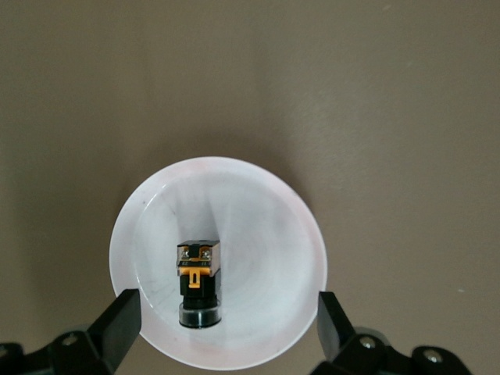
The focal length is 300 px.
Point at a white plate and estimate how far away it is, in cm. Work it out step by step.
Position in the image: (230, 201)
Edge pixels: (160, 170), (277, 355)
Size in pixels = sqrt((277 - 160)**2 + (355 - 170)**2) = 219 px
True size ~ 18.4 cm
Distance = focal length * true size / size in pixels = 300 * 18.4 / 219 = 25.2 cm
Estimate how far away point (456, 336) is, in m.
0.257
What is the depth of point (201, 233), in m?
0.264
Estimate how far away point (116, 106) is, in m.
0.263
